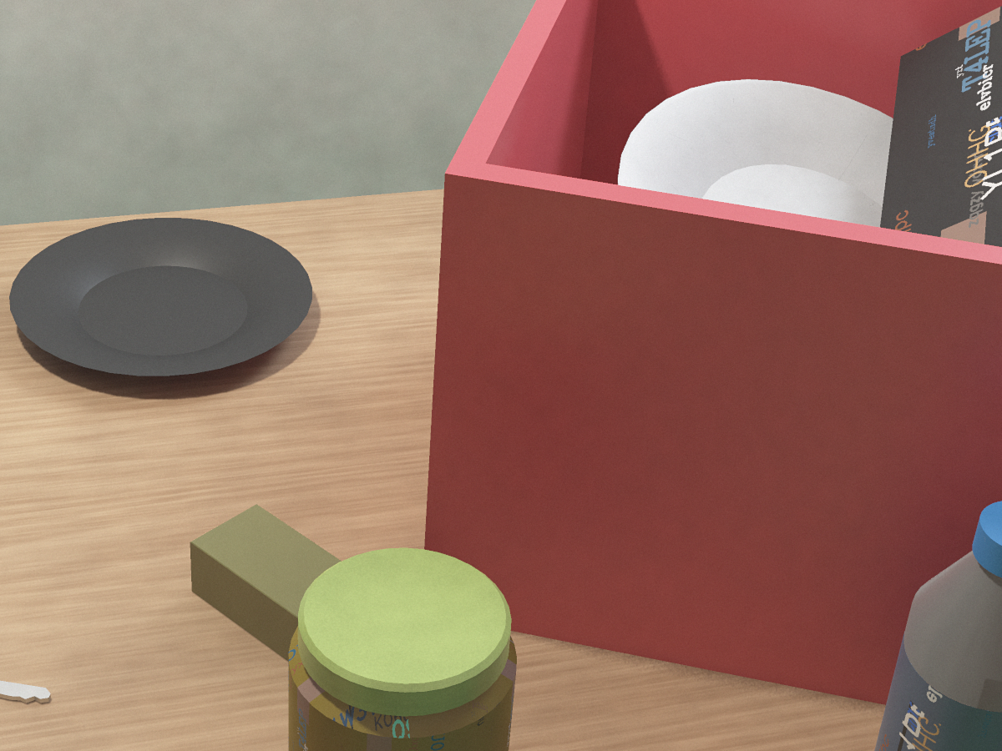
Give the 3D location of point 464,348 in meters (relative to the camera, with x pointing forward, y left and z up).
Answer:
(0.739, 0.014, 0.011)

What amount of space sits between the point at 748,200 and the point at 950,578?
0.256 m

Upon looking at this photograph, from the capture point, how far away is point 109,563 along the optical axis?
0.835 m

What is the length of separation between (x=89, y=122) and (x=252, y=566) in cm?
57.3

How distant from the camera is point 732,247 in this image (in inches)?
27.11

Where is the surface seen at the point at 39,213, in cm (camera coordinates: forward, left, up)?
(130.5, 32.4, 11.4)

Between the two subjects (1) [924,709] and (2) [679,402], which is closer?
(1) [924,709]

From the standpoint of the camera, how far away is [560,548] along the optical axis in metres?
0.785

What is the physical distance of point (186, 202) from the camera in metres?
1.333

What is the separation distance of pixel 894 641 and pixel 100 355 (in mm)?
426

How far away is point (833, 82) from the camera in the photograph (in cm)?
95.1

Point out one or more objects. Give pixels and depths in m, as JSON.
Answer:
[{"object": "plate", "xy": [160, 296], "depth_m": 1.014}]

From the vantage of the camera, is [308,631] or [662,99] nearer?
[308,631]

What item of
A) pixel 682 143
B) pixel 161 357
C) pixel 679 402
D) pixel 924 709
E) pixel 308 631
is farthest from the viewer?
pixel 161 357

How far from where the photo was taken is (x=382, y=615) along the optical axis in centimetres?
64.3

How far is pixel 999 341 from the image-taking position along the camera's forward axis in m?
0.686

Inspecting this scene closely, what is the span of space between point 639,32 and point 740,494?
30.9cm

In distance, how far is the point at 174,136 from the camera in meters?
1.301
